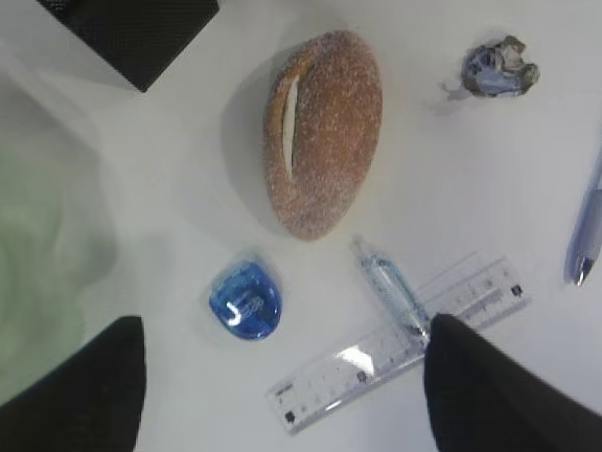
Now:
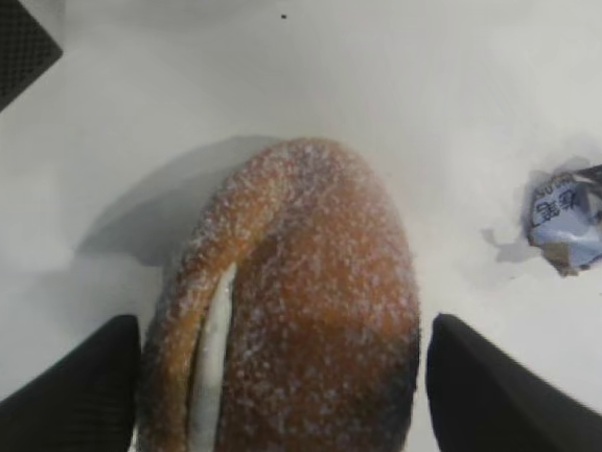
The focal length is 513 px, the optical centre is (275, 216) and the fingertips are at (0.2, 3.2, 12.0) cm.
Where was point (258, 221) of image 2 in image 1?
[308, 60]
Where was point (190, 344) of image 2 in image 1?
[282, 104]
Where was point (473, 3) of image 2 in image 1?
out of view
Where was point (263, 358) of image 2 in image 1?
[309, 105]
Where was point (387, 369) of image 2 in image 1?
[359, 106]
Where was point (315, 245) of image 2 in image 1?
[330, 62]
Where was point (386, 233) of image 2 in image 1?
[363, 59]
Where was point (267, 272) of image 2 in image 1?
[310, 75]
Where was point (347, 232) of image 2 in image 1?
[344, 57]
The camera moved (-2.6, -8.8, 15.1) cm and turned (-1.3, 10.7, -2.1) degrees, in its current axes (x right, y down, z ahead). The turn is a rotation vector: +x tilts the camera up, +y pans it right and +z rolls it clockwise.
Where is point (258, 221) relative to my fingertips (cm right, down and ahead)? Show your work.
Same point in image 1: (308, 60)
Lens distortion: small
Without the rotation = (308, 60) rotated by (1.3, -10.7, 2.1) degrees = (218, 46)
Disparity in y = 46 - 221 = -175 px
Pixels from centre = 46 - 216 = -170 px
Depth = (focal length * move down - pixels from centre * move ahead) / disparity = (513 * (-8.8) - (-170) * 15.1) / (-175) = (-4514.4 - (-2567)) / (-175) = -1947.4 / (-175) = 11.1 cm
Right of the camera = (x - centre x) * depth / focal length = (258 - 275) * 11.1 / 513 = -0.4 cm
Down from the camera = (y - centre y) * depth / focal length = (221 - 216) * 11.1 / 513 = 0.1 cm
Offset = (right, down, depth) - fingertips = (-0.4, 0.1, 11.1) - (0.2, 3.2, 12.0) = (-0.6, -3.1, -0.9) cm
Would closing now pinch that exact spot? no
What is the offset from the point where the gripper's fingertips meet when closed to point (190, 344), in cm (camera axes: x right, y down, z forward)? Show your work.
Same point in image 1: (282, 104)
Lens distortion: small
Without the rotation = (282, 104) rotated by (1.3, -10.7, 2.1) degrees = (190, 89)
Disparity in y = 89 - 344 = -255 px
Pixels from centre = 89 - 216 = -127 px
Depth = (focal length * move down - pixels from centre * move ahead) / disparity = (513 * (-8.8) - (-127) * 15.1) / (-255) = (-4514.4 - (-1917.7)) / (-255) = -2596.7 / (-255) = 10.2 cm
Right of the camera = (x - centre x) * depth / focal length = (190 - 275) * 10.2 / 513 = -1.7 cm
Down from the camera = (y - centre y) * depth / focal length = (344 - 216) * 10.2 / 513 = 2.5 cm
Offset = (right, down, depth) - fingertips = (-1.7, 2.5, 10.2) - (0.2, 3.2, 12.0) = (-1.9, -0.7, -1.8) cm
Would closing now pinch that exact spot? maybe
